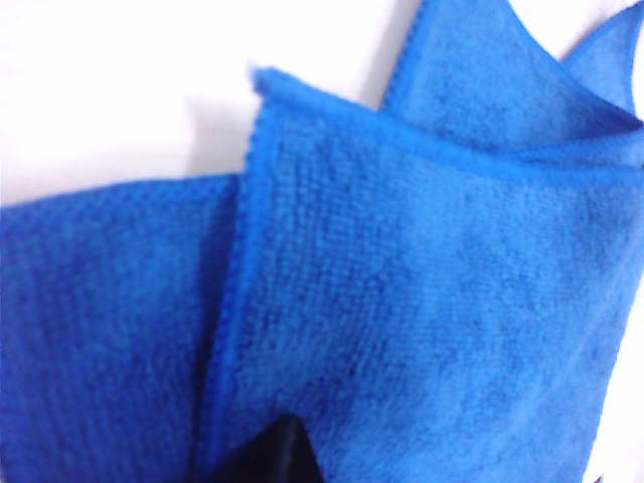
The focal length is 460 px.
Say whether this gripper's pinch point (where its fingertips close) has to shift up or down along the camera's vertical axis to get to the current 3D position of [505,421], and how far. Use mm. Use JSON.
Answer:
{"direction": "down", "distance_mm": 21}

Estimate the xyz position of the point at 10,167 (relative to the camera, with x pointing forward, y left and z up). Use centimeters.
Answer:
(6.6, 4.6, 1.1)

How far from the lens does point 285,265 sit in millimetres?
94

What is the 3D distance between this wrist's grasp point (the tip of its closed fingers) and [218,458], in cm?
1.4

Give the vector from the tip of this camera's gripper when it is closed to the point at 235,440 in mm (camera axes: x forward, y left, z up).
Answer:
(-3, 10, -2)

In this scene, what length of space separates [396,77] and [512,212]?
0.055 metres

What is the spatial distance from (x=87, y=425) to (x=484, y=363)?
0.336ft

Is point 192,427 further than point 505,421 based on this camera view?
No

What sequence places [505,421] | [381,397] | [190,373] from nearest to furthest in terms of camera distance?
1. [190,373]
2. [381,397]
3. [505,421]

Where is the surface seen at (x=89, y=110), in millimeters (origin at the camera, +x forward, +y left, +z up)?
(71, 38, 21)

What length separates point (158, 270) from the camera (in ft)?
0.273

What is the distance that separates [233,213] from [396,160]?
0.138 ft

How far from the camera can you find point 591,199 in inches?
6.12

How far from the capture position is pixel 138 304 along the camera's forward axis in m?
0.082

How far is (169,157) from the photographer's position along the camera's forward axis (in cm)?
8.0

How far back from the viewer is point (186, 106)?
0.265ft

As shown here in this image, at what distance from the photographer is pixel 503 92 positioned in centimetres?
13.9

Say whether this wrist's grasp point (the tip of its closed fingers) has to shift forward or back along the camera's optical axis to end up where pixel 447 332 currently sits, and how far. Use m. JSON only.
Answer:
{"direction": "forward", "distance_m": 0.027}

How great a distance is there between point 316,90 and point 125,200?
4.3 cm

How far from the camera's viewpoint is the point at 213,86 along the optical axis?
83 mm

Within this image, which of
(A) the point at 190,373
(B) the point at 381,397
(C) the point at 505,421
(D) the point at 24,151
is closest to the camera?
(D) the point at 24,151

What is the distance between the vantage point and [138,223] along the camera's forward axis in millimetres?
80

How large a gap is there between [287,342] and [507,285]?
0.074 metres

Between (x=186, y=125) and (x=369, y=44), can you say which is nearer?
(x=186, y=125)

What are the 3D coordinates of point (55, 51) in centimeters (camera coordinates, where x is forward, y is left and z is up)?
(6.8, 4.1, 2.8)

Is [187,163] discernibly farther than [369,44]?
No

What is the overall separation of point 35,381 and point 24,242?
2.3 centimetres
